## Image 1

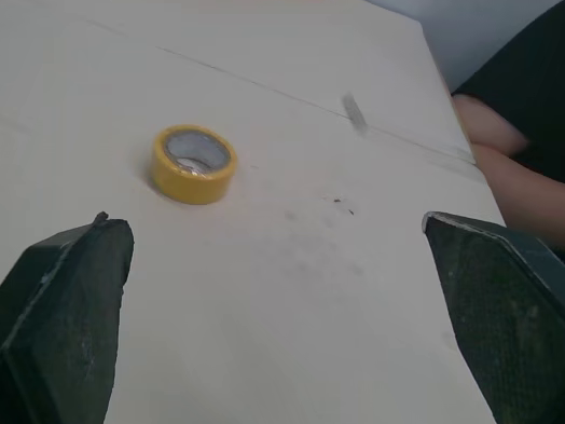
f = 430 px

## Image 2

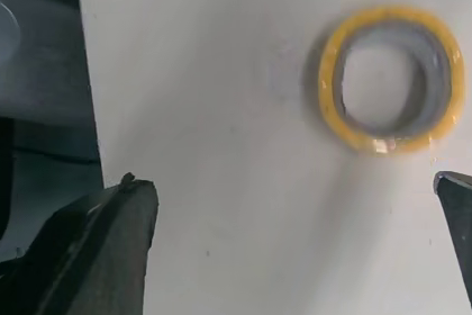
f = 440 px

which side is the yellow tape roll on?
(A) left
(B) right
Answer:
B
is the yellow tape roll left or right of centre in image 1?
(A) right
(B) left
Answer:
B
